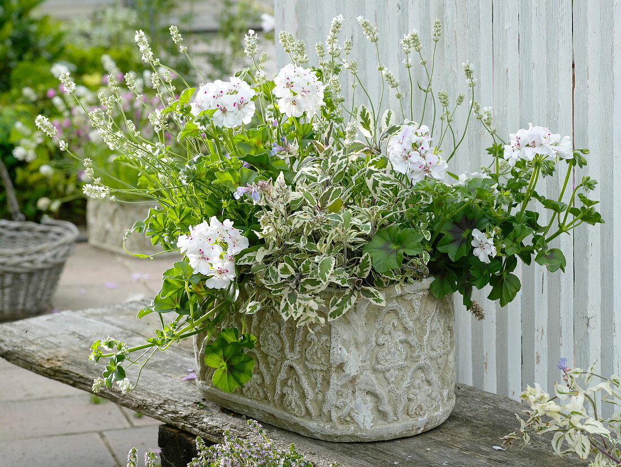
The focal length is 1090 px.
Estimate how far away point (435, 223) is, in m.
1.52
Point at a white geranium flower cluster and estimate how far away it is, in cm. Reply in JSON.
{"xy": [213, 250], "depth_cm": 144.2}
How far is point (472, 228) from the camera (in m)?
1.50
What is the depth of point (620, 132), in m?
1.54
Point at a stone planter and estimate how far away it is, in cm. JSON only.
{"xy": [351, 369], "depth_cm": 150.8}
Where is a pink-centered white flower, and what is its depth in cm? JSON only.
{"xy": [536, 145], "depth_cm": 145.6}
